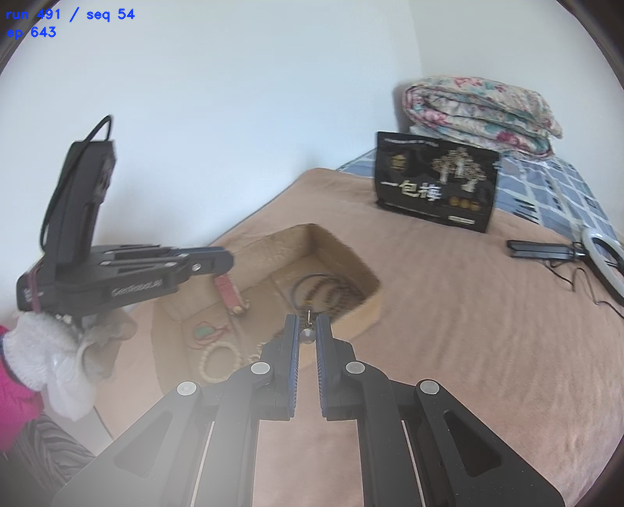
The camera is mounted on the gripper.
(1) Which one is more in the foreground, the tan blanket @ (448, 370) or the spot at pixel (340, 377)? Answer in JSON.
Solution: {"answer": "spot at pixel (340, 377)"}
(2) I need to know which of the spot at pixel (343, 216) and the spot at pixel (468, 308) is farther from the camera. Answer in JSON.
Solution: {"answer": "spot at pixel (343, 216)"}
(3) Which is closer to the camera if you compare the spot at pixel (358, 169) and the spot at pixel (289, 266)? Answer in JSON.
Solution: {"answer": "spot at pixel (289, 266)"}
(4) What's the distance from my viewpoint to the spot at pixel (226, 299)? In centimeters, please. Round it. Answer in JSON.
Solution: {"answer_cm": 28}
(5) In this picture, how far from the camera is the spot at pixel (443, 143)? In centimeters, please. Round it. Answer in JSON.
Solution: {"answer_cm": 32}
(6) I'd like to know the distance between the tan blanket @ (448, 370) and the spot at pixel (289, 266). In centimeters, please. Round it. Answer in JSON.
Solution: {"answer_cm": 26}
